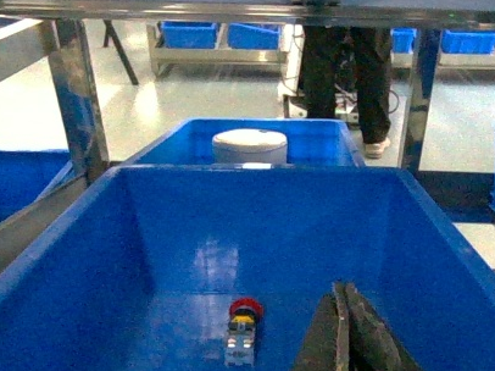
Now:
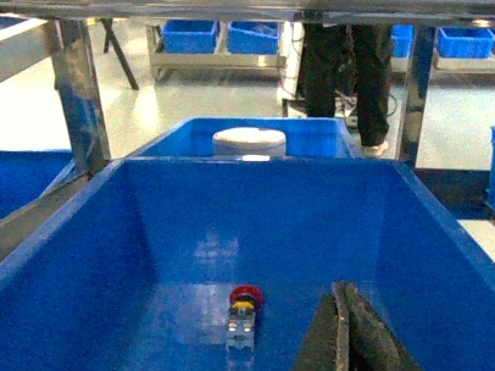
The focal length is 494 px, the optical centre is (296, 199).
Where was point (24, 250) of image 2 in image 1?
[16, 271]
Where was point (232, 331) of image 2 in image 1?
[231, 347]
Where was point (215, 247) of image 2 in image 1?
[214, 256]
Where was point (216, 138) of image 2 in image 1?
[216, 140]
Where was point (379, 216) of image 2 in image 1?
[383, 226]
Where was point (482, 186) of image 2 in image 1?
[486, 189]
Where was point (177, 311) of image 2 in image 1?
[175, 325]
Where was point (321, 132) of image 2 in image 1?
[323, 134]
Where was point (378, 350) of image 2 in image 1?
on the gripper
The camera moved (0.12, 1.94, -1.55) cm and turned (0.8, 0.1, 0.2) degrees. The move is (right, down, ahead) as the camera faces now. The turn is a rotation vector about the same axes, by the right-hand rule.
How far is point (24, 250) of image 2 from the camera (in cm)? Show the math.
Match in image 1: (16, 271)
Lens distortion: small
With the camera's turn undone = (16, 271) rotated by (-0.8, -0.1, -0.2) degrees = (15, 279)
Shift in y = 279 - 250 = 29 px
Pixels from centre = 279 - 199 = 80 px
Depth = (focal length * move down - pixels from centre * move ahead) / shift = (494 * 1.94 - 80 * (-1.55)) / 29 = (958.36 - (-124)) / 29 = 1082.36 / 29 = 37.3 cm
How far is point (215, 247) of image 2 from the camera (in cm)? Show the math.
Match in image 1: (214, 256)
Lens distortion: small
With the camera's turn undone = (214, 256) rotated by (-0.8, -0.1, -0.2) degrees = (213, 263)
Shift in y = 263 - 247 = 16 px
Pixels from centre = 263 - 199 = 64 px
Depth = (focal length * move down - pixels from centre * move ahead) / shift = (494 * 1.94 - 64 * (-1.55)) / 16 = (958.36 - (-99.2)) / 16 = 1057.56 / 16 = 66.1 cm
